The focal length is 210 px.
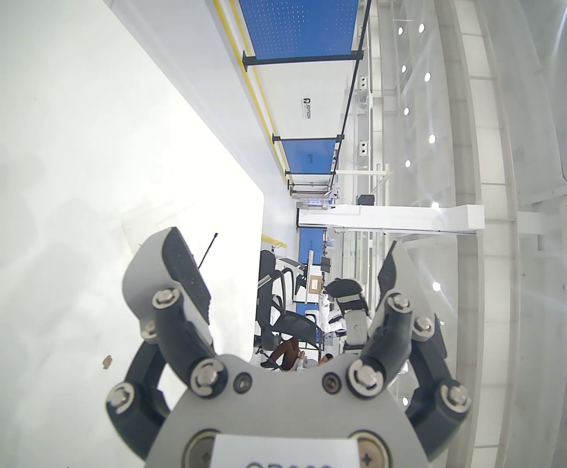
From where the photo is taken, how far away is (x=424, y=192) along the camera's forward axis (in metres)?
4.515

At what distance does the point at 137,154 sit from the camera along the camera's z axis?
23.4 centimetres

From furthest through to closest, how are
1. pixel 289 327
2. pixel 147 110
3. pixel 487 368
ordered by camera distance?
1. pixel 487 368
2. pixel 289 327
3. pixel 147 110

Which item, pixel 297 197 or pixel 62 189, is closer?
pixel 62 189

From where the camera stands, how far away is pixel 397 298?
83 mm

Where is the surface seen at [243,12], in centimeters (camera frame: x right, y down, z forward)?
(-35.2, -171.1, 152.6)

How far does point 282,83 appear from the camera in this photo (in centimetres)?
225.8

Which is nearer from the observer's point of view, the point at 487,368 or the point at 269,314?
the point at 269,314

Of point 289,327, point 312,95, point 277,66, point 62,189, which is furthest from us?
point 312,95

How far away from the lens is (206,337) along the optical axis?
0.264 feet

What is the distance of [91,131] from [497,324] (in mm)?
5257

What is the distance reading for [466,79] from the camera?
11.636 ft

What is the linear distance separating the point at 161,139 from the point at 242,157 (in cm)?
216.1

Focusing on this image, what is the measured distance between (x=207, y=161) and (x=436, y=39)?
6.087 meters

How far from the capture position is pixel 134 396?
2.42 inches

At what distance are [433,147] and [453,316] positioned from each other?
3.485 m

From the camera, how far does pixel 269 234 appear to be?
3.738 meters

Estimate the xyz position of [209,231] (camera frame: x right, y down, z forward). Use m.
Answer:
(-0.154, -0.006, 0.414)

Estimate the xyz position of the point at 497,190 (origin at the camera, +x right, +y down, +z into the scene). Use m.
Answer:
(3.676, -0.766, 3.500)

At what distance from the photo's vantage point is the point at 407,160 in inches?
196.14

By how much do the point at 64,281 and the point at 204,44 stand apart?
181.6cm

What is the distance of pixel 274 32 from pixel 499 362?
5650mm

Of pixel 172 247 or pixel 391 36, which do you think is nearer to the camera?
pixel 172 247
